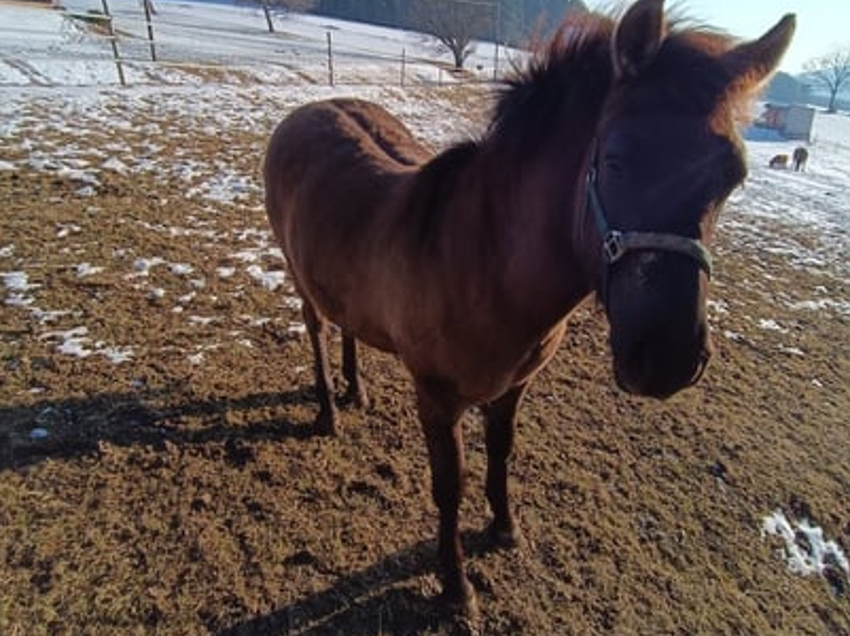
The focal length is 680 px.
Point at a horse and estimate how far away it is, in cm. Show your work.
Location: (522, 234)
Endpoints: (319, 395), (793, 18)
Span in the image = sqrt((793 - 319)^2 + (395 - 18)^2) = 606 px
Physical span: about 130.0 cm
Distance = focal length * physical span / span in the image = 680 * 130.0 / 606 = 145.9 cm
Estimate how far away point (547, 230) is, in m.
1.40
